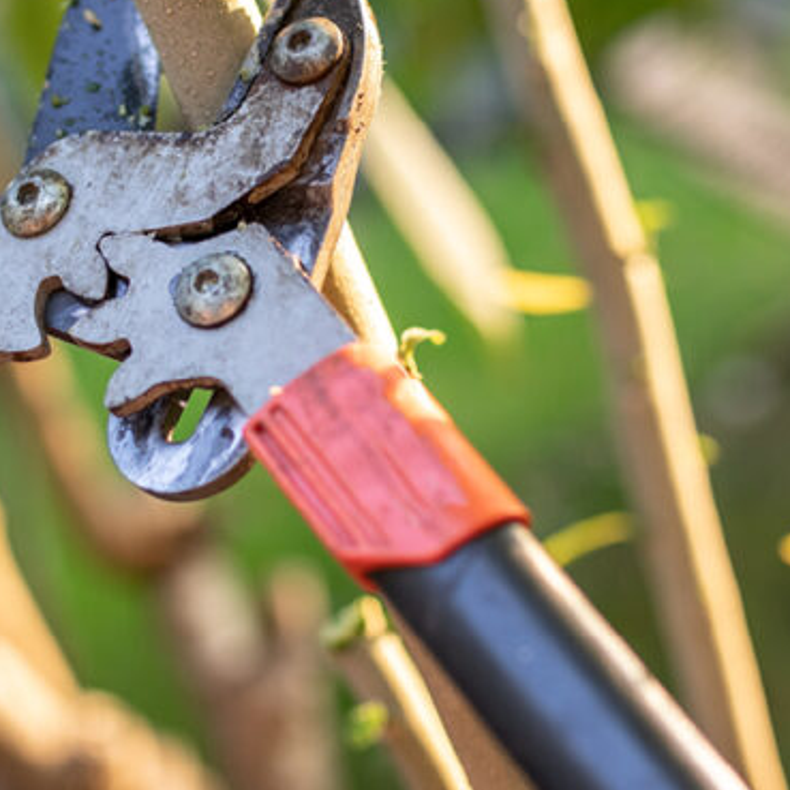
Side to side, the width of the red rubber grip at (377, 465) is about five centimetres.
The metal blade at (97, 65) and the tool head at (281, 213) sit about seven centimetres from each other.
